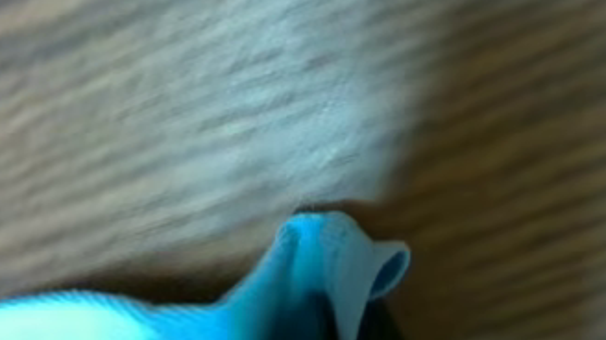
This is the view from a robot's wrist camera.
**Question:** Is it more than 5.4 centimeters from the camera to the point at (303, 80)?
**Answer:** yep

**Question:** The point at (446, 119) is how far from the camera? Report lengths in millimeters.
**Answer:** The camera is 91 millimeters from the point at (446, 119).

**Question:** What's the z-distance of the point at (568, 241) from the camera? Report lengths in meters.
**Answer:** The camera is 0.092 meters from the point at (568, 241).

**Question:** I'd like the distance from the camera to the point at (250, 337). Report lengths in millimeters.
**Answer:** Approximately 102 millimeters.

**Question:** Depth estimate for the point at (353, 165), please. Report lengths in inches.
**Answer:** Roughly 3.8 inches from the viewpoint.

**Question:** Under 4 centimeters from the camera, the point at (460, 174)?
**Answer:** nope

